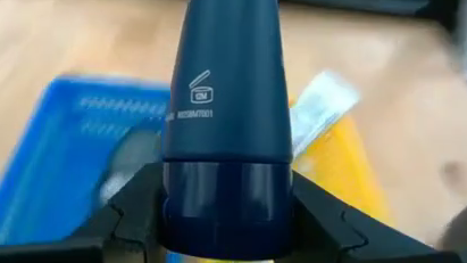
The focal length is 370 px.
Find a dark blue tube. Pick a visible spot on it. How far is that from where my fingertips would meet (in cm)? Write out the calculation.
Where the fingertips would meet: at (216, 171), depth ≈ 11.0 cm
Dark blue tube: at (226, 147), depth ≈ 7.7 cm
Ahead = object depth - fingertip depth = 7.7 - 11.0 = -3.3 cm
Right of the fingertips ≈ -0.1 cm
Down from the fingertips ≈ -1.1 cm
Straight-line distance = √(ahead² + right² + down²) = √((-3.3)² + (-0.1)² + (-1.1)²) = 3.5 cm
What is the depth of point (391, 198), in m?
0.302
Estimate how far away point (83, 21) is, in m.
0.454
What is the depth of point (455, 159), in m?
0.337
